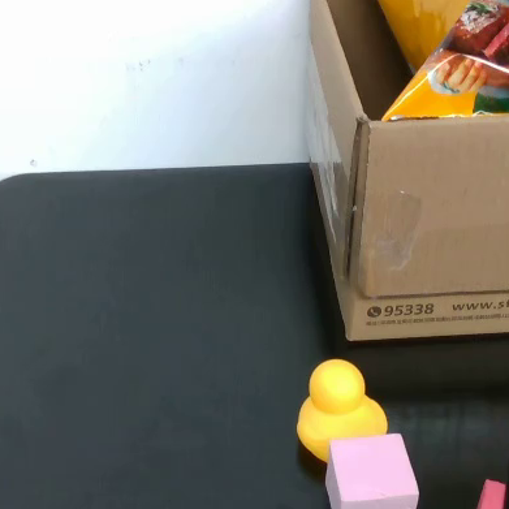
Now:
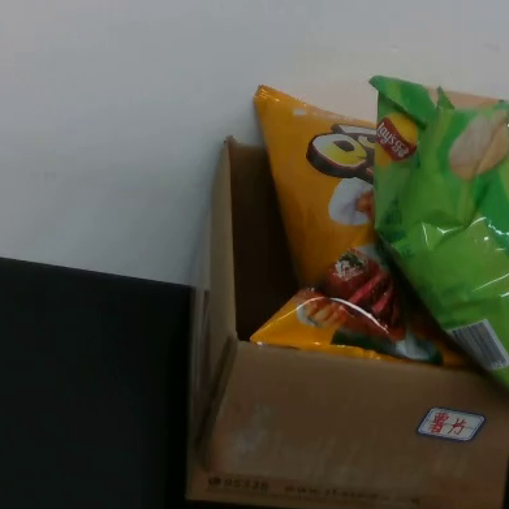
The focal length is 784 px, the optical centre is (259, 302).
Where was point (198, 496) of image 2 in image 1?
[359, 335]
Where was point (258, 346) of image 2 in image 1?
[392, 122]
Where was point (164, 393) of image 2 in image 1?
[302, 256]
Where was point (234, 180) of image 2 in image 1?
[331, 15]
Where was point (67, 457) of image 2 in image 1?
[217, 323]
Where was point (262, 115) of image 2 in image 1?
out of view
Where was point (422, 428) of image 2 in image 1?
out of view
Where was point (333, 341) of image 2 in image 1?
[476, 109]
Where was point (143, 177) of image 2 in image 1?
[236, 45]
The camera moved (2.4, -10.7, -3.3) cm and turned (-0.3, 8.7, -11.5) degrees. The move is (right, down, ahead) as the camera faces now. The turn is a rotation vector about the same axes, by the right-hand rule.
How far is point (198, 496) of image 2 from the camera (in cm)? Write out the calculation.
Match in image 1: (359, 335)
Lens distortion: small
Corrected for the turn = (359, 335) rotated by (0.3, -8.7, 11.5) degrees = (232, 338)
Parallax in y = 338 - 496 = -158 px
Pixels from centre = 338 - 302 = 36 px
Depth = (focal length * move down - pixels from centre * move ahead) / parallax = (784 * (-10.7) - 36 * (-3.3)) / (-158) = (-8388.8 - (-118.8)) / (-158) = -8270 / (-158) = 52.3 cm
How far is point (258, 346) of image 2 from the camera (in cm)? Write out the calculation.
Match in image 1: (392, 122)
Lens distortion: small
Corrected for the turn = (392, 122) rotated by (0.3, -8.7, 11.5) degrees = (305, 139)
Parallax in y = 139 - 346 = -207 px
Pixels from centre = 139 - 302 = -163 px
Depth = (focal length * move down - pixels from centre * move ahead) / parallax = (784 * (-10.7) - (-163) * (-3.3)) / (-207) = (-8388.8 - 537.9) / (-207) = -8926.7 / (-207) = 43.1 cm
